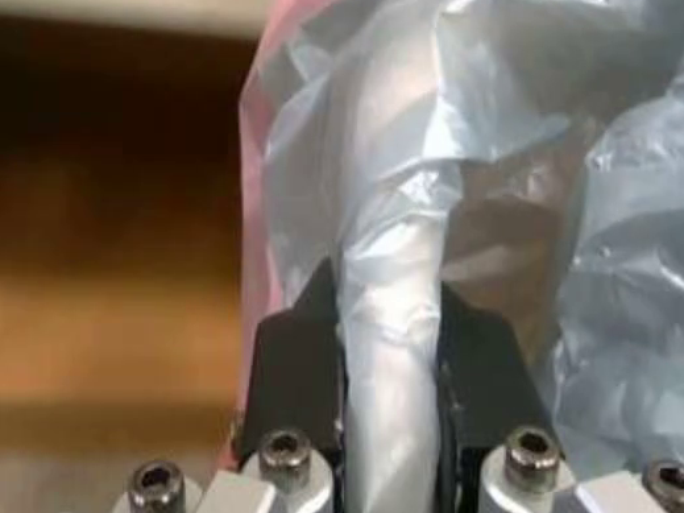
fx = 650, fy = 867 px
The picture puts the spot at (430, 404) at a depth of 11 cm.
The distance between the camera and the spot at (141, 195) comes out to 52 cm.
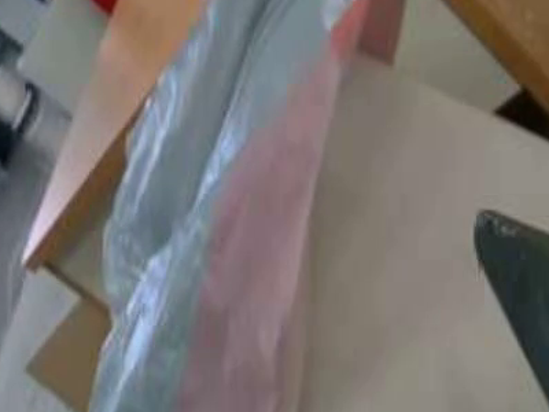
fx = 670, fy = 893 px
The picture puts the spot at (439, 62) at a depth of 42 cm.
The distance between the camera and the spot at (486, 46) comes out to 40 cm.
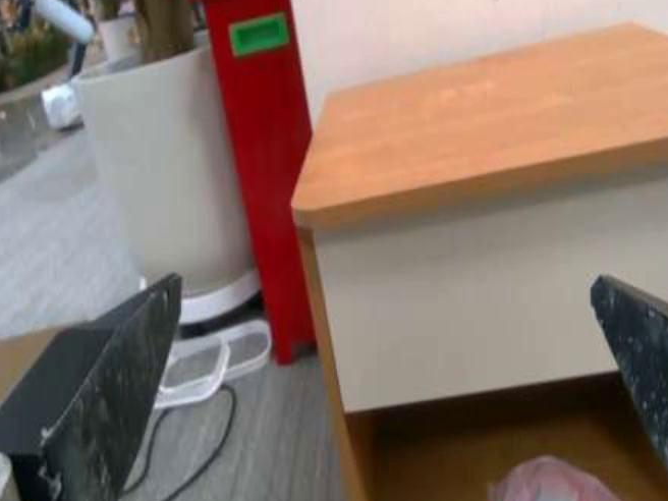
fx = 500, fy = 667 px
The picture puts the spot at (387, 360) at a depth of 44 cm.
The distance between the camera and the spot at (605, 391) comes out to 71 cm.
